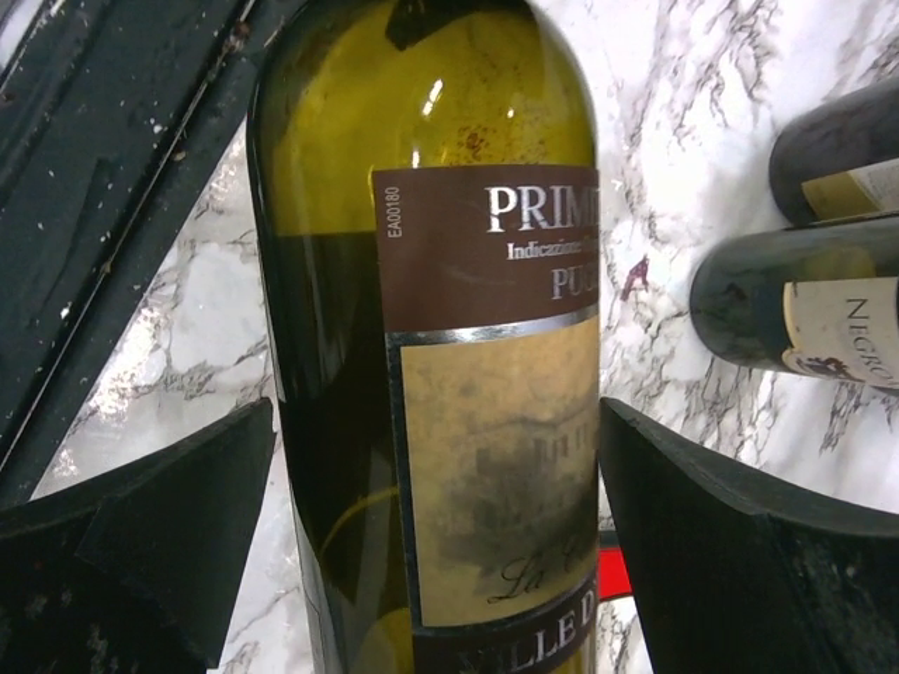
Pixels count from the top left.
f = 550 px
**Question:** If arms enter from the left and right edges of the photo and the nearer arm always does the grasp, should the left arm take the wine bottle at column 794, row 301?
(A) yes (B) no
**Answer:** B

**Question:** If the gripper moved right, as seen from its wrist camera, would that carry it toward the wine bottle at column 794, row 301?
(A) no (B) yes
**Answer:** B

